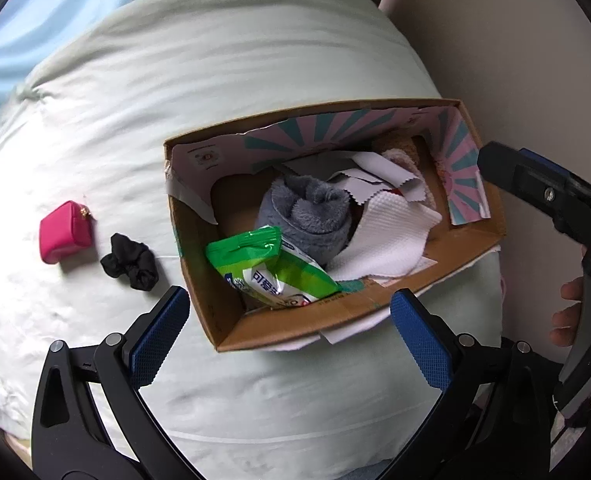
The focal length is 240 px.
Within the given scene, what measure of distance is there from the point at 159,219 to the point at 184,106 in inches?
5.65

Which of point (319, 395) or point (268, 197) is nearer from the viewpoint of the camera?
point (268, 197)

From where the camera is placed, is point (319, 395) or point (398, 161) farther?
point (319, 395)

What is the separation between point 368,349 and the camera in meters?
0.251

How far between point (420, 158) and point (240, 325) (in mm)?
276

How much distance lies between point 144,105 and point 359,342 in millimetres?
401

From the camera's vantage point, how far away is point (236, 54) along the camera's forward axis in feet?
0.804

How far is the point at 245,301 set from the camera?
228 mm

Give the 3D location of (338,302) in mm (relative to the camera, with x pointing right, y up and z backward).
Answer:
(34, -49, -179)

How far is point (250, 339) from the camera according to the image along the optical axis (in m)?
0.154

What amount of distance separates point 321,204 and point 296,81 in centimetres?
18.9

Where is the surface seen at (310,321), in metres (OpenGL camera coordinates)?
(0.011, -0.059, -0.164)

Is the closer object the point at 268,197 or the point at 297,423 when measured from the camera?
the point at 268,197

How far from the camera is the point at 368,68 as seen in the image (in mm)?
270

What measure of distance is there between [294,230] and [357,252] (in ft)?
0.233

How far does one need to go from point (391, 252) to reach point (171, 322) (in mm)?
200

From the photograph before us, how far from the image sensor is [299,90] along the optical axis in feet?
0.835

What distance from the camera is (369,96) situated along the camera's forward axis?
267 mm

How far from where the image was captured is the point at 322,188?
19.2 centimetres

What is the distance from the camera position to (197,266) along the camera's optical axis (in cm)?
15.9

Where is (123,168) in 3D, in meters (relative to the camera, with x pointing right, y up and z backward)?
(-0.211, 0.085, -0.223)
